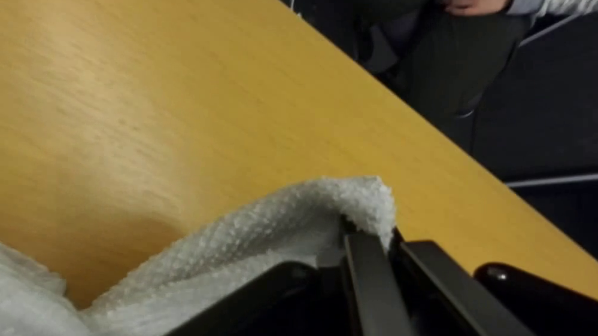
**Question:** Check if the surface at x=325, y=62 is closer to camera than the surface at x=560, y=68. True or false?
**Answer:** True

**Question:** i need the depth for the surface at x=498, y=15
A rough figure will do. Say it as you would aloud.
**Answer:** Eighty-six centimetres

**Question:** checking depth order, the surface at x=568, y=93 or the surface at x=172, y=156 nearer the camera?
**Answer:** The surface at x=172, y=156

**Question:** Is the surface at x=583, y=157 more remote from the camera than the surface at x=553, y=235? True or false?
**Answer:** True

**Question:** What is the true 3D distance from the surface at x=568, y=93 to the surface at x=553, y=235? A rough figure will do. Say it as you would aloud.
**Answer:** One hundred eighty-five centimetres

